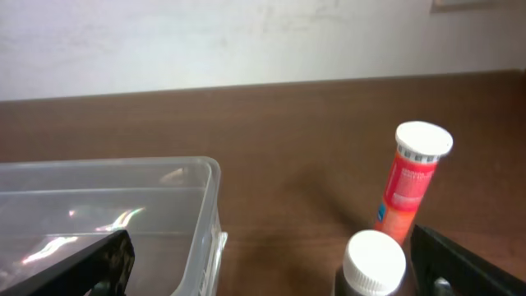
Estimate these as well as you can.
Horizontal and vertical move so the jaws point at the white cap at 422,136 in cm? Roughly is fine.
Slide 11 centimeters to the right and 1 centimeter up.
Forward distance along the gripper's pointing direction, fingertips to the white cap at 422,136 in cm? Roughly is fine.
I'd say 9 centimeters.
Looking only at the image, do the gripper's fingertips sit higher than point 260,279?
Yes.
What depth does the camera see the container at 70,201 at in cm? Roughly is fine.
The camera is 26 centimeters from the container at 70,201.
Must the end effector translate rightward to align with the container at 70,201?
No.
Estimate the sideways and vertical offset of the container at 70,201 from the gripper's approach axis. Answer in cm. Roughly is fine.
The in-plane displacement from the gripper axis to the container at 70,201 amounts to 19 centimeters to the left and 8 centimeters down.
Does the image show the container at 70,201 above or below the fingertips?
The container at 70,201 appears above the fingertips in the image.
